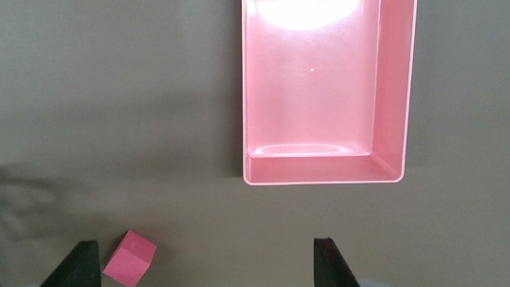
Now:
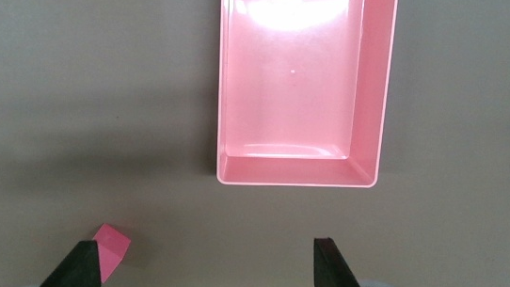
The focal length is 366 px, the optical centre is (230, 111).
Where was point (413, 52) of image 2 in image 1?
[432, 45]
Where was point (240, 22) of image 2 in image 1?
[258, 23]
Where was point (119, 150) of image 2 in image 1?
[142, 156]
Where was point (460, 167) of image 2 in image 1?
[484, 159]
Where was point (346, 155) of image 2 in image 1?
[369, 151]
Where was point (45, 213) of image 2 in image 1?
[71, 222]
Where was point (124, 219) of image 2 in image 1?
[150, 225]
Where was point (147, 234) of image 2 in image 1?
[173, 239]
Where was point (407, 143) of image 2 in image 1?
[430, 136]
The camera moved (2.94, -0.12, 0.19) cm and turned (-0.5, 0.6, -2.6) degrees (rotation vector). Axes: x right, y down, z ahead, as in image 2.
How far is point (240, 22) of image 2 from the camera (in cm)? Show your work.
Match in image 1: (258, 23)
Lens distortion: small
With the camera's turn undone = (258, 23) rotated by (0.5, -0.6, 2.6) degrees = (258, 21)
Disparity in x = 258 - 240 = 18 px
Pixels from centre = 258 - 230 = 28 px
Depth = (focal length · move right - pixels from centre · move ahead) / disparity = (366 · 2.94 - 28 · 0.19) / 18 = (1076.04 - 5.32) / 18 = 1070.72 / 18 = 59.5 cm
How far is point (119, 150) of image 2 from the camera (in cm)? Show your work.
Match in image 1: (142, 156)
Lens distortion: small
With the camera's turn undone = (142, 156) rotated by (0.5, -0.6, 2.6) degrees = (136, 149)
Disparity in x = 136 - 119 = 17 px
Pixels from centre = 136 - 230 = -94 px
Depth = (focal length · move right - pixels from centre · move ahead) / disparity = (366 · 2.94 - (-94) · 0.19) / 17 = (1076.04 - (-17.86)) / 17 = 1093.9 / 17 = 64.3 cm
